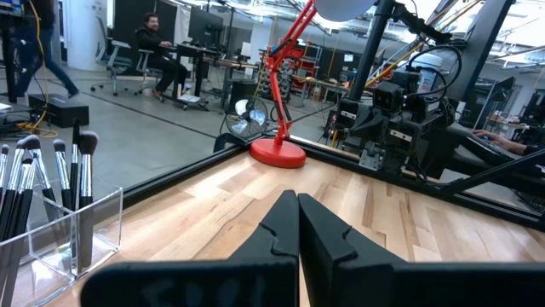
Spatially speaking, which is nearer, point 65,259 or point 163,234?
point 65,259

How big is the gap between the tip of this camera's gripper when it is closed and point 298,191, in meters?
0.32

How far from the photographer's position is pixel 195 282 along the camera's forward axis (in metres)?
0.04

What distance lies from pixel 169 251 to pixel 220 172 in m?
0.17

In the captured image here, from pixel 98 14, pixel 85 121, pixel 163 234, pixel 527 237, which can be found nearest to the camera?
pixel 163 234

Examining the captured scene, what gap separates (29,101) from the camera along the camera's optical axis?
2.31 meters

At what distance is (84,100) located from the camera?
2.65 metres

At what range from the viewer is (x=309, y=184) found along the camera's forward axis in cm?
45.9

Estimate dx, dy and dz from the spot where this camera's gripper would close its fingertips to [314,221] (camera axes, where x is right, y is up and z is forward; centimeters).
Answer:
(0.1, 0.0, -3.0)

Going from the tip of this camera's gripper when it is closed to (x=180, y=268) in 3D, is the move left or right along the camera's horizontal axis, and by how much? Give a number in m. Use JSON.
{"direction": "left", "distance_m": 0.022}

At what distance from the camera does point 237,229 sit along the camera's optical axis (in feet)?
1.07

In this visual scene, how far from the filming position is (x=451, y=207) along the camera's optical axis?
1.617 ft

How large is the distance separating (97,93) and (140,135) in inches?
43.25

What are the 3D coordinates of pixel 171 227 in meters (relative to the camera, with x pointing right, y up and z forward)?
(-0.115, -0.079, 0.305)

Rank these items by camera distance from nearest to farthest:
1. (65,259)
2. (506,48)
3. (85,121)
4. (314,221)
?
(314,221) < (65,259) < (85,121) < (506,48)

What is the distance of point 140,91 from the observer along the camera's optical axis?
10.630ft

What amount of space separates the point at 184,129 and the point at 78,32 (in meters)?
2.40

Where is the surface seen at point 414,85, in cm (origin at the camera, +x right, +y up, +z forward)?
(28.0, 14.1, 55.1)

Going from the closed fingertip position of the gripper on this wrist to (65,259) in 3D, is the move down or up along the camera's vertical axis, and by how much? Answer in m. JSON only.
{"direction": "down", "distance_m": 0.073}

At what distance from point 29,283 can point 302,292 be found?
230mm

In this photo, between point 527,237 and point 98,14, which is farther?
point 98,14

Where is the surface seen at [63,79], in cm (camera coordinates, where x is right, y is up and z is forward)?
(-204.2, 73.6, 263.4)

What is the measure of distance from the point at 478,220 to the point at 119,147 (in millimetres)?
2178

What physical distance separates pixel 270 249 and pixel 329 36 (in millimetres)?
4001

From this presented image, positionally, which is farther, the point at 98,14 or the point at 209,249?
the point at 98,14

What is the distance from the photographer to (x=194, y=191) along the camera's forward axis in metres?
0.38

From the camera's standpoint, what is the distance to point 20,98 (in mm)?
2386
